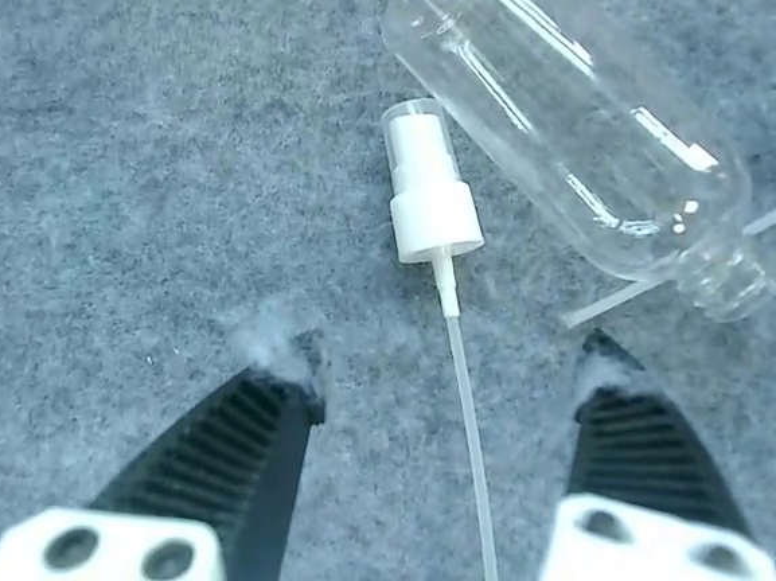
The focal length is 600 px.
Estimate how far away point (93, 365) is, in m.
0.18
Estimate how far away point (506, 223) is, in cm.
17.3
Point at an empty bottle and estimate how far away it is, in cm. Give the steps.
Location: (561, 139)
Opposite edges: (524, 193), (655, 65)
Size in the image = sqrt((655 - 524)**2 + (193 - 65)**2) = 183 px
Actual size ~ 5.2 cm
Depth = focal length * actual size / size in the image = 600 * 5.2 / 183 = 17.0 cm
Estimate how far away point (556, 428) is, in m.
0.16
